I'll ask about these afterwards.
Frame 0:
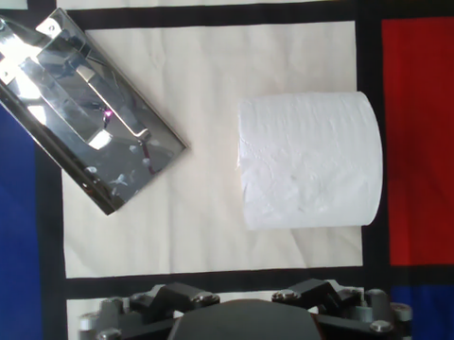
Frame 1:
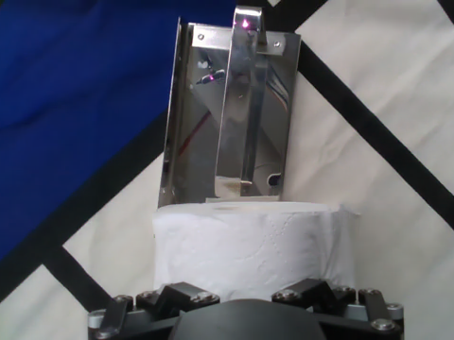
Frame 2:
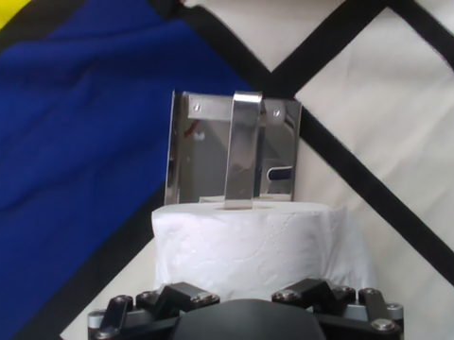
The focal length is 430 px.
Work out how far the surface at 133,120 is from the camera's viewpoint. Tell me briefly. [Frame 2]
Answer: The surface at 133,120 sits 34.7 cm from the camera.
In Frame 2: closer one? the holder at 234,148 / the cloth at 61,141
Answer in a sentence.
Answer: Looking at the holder at 234,148 and the cloth at 61,141, the camera sits closer to the holder.
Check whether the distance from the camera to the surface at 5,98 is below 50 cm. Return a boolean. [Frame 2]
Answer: True
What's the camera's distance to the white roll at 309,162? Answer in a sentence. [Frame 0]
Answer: Measured from the camera, the white roll at 309,162 is 31.9 cm away.
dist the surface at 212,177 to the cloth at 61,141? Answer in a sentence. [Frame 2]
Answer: Measured in 3D, the distance from the surface at 212,177 to the cloth at 61,141 is 12.2 cm.
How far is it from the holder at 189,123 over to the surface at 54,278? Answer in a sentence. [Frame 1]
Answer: The distance of the holder at 189,123 from the surface at 54,278 is about 16.8 cm.
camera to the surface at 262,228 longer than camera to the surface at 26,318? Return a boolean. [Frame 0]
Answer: False
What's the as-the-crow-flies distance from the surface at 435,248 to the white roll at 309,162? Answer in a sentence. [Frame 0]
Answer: The white roll at 309,162 lies at a distance from the surface at 435,248 of about 19.8 cm.
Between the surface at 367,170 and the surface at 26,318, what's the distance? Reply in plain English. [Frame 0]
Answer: Straight-line distance, the surface at 367,170 to the surface at 26,318: 35.6 cm.
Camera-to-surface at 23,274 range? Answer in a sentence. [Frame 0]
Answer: The distance from the camera to the surface at 23,274 is 43.7 cm.
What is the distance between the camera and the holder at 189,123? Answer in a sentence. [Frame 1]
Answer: The holder at 189,123 appears at a camera distance of 36.1 cm.
